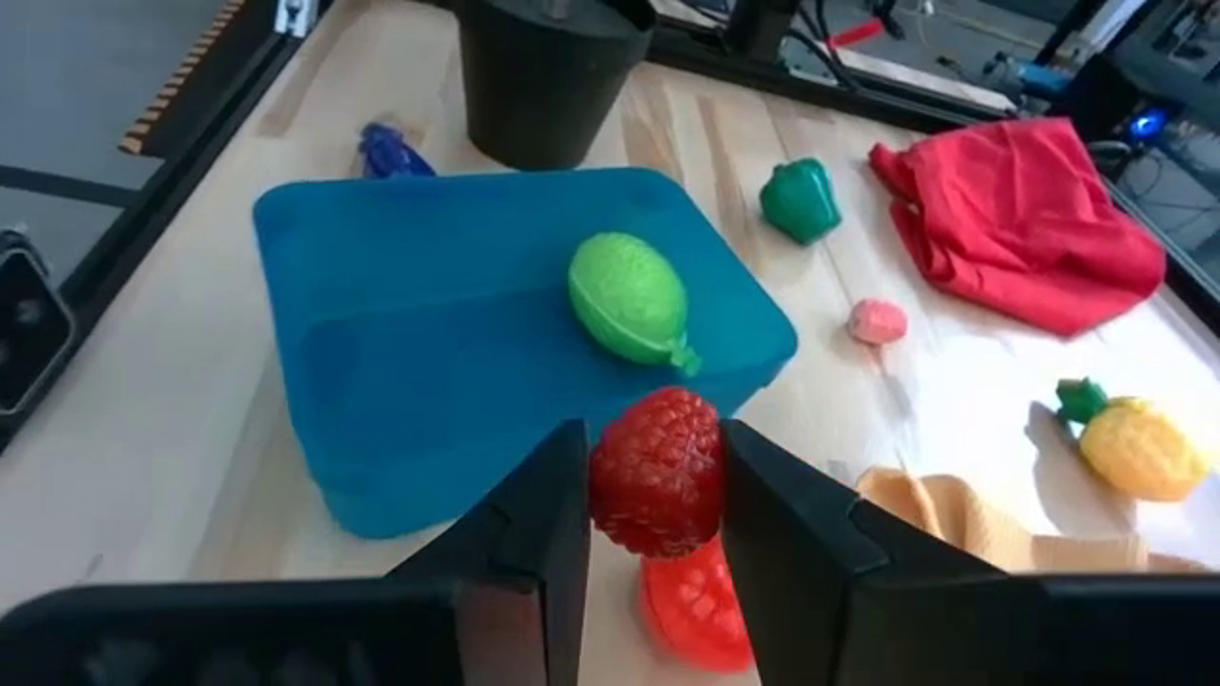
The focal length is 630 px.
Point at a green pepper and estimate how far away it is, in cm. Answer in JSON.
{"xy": [801, 197], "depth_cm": 39.9}
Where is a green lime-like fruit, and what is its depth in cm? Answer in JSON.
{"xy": [630, 296], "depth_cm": 27.5}
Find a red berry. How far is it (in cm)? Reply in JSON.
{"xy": [656, 467], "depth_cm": 9.4}
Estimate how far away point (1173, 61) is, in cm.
293.7
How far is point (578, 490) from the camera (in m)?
0.08
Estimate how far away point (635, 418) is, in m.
0.10
